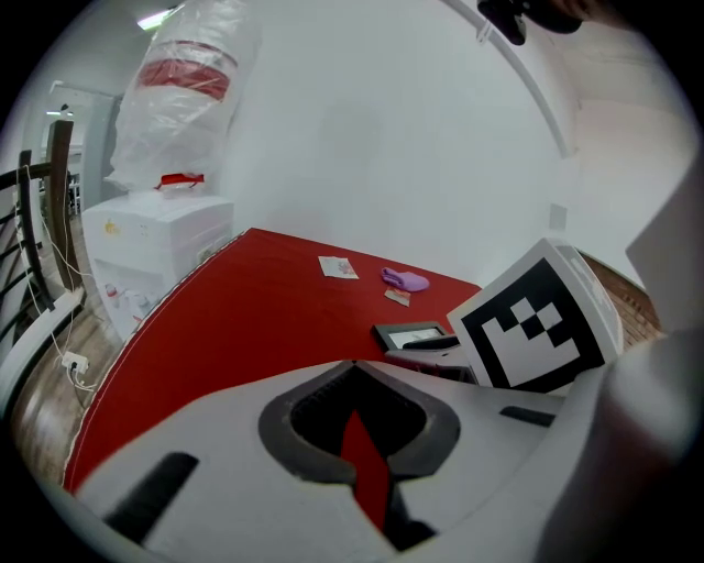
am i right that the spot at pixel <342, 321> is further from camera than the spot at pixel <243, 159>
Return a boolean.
false

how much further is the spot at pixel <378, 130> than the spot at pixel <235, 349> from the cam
0.276 m

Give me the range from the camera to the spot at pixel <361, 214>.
0.551 m

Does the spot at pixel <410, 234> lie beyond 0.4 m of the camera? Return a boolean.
true

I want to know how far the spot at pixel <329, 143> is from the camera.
0.419 m

